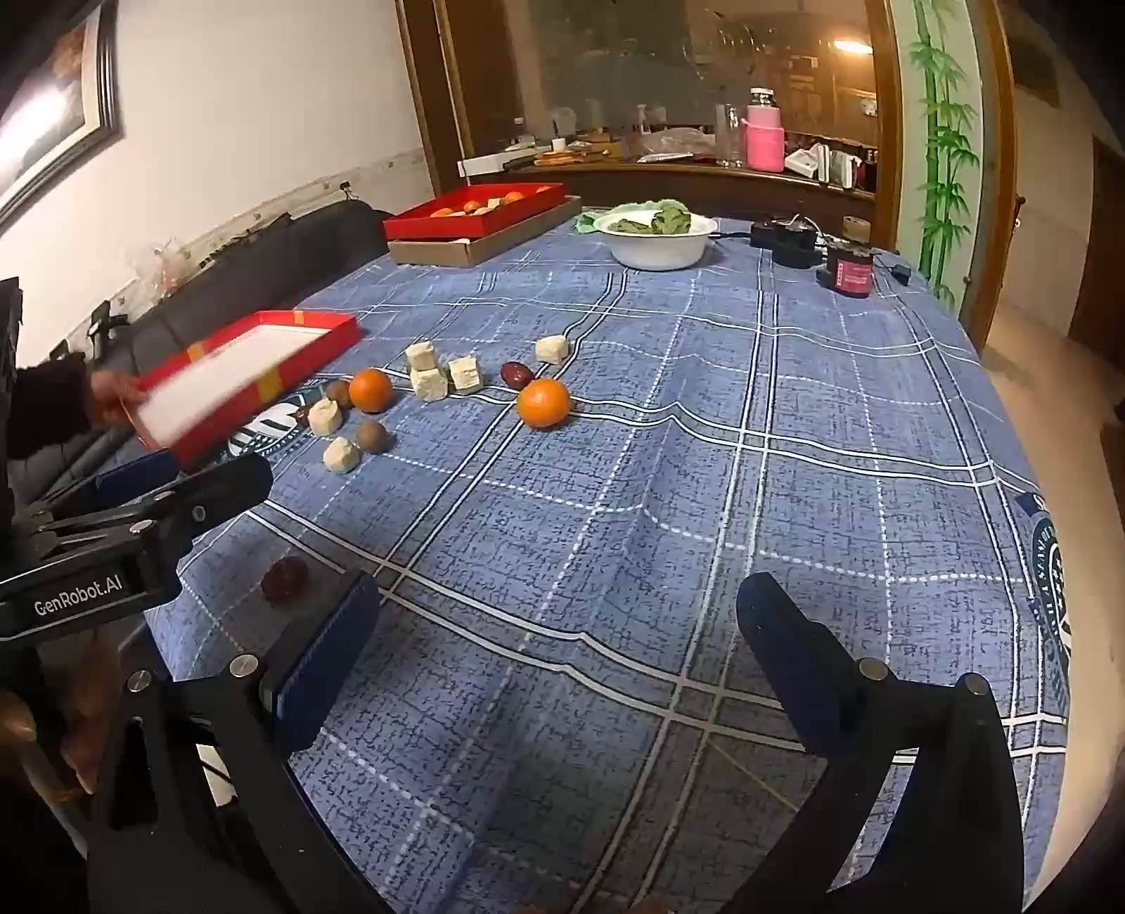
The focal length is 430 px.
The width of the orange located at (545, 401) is 3 cm.
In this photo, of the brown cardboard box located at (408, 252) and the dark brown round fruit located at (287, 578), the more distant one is the brown cardboard box.
